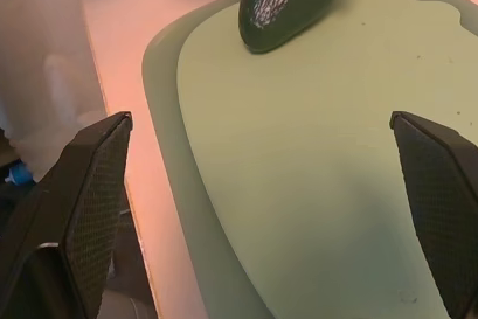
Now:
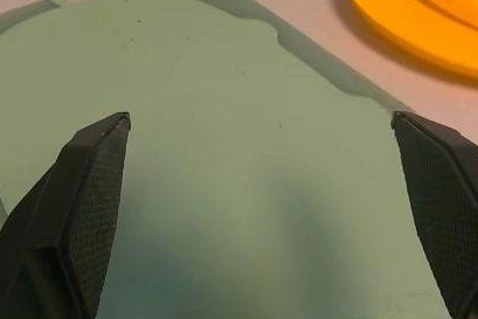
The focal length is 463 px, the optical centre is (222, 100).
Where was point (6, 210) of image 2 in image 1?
[203, 178]
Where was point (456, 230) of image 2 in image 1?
on the gripper
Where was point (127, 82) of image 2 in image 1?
[304, 68]
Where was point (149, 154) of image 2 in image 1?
[323, 136]
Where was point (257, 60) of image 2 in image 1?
[436, 44]
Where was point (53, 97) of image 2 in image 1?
[239, 83]
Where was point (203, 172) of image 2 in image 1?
[375, 155]
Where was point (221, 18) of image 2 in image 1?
[398, 1]
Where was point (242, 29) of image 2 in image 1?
[421, 12]
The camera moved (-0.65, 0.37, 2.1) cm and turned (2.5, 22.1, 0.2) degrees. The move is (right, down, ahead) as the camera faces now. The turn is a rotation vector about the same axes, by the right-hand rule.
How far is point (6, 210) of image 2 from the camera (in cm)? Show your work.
Match in image 1: (203, 178)
Lens distortion: small
Without the rotation = (203, 178) rotated by (-2.5, -22.1, -0.2) degrees = (11, 208)
Parallax in x = 11 - 6 = 5 px, too small to triangulate
Depth ≈ 20.2 cm
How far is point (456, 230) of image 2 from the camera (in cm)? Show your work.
Match in image 1: it moves with the camera, so can't triangulate
Depth ≈ 9.1 cm
